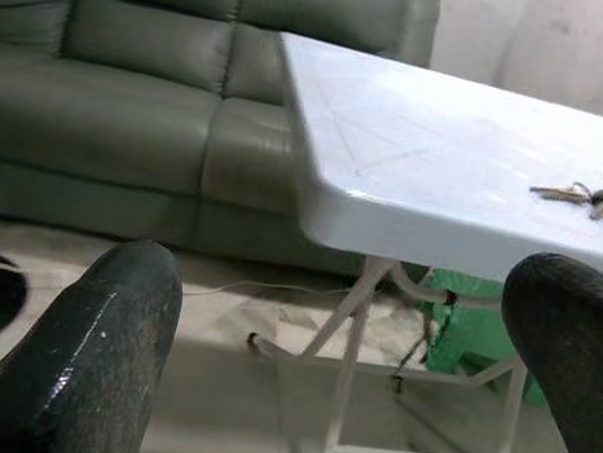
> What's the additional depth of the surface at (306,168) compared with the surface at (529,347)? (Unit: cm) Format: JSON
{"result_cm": 32.1}
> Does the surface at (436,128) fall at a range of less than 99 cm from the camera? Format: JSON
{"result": true}
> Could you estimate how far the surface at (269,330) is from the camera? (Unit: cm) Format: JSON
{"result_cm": 129.4}
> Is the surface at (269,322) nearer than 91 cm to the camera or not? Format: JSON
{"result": false}
